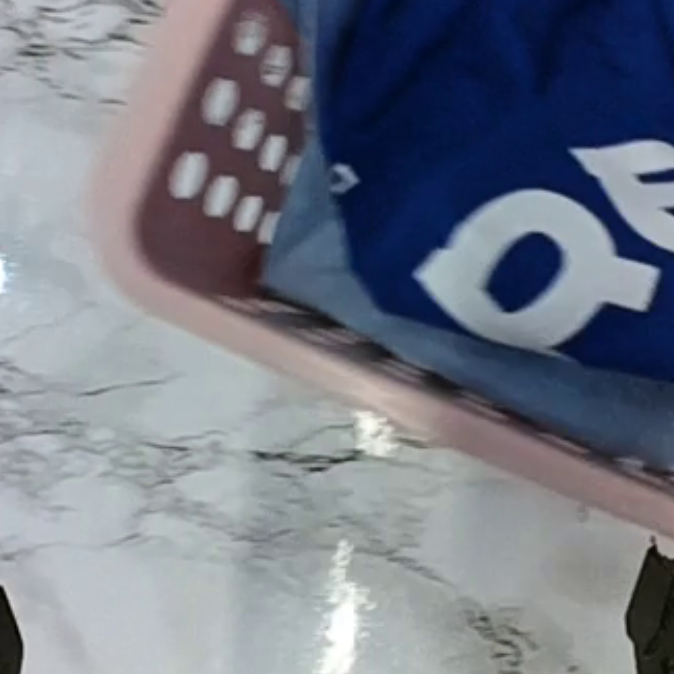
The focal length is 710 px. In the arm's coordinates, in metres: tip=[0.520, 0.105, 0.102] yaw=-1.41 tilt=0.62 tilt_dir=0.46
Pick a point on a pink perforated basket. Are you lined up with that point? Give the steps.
Pink perforated basket: at (176, 156)
Where the gripper would land if lowered vertically: (378, 514)
Error right in the picture ≈ -0.024 m
Error up in the picture ≈ 0.075 m
Picture right, in the arm's axes = (cos(yaw), sin(yaw)) = (cos(-1.41), sin(-1.41)) = (0.160, -0.987)
Picture up, in the arm's axes = (-sin(yaw), cos(yaw)) = (0.987, 0.160)
Move = error right × picture right + error up × picture up = -0.024 × (0.160, -0.987) + 0.075 × (0.987, 0.160) = (0.070, 0.036) m
New position = tip + move = (0.520, 0.105) + (0.070, 0.036) = (0.590, 0.141) m
Length of the move = √(0.070² + 0.036²) = 0.079 m
Lined up (within 0.02 m)? 0.079 ≥ 0.02, so no
